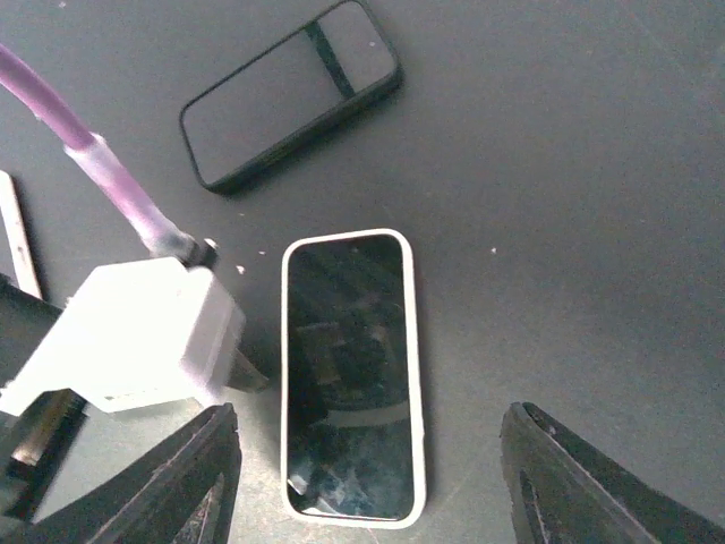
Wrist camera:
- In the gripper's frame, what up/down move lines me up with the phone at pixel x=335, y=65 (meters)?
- 0.068 meters up
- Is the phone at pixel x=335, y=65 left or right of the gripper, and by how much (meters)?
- 0.021 meters to the left
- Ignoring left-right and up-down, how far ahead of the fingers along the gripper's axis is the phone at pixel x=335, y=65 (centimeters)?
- 23.8 centimeters
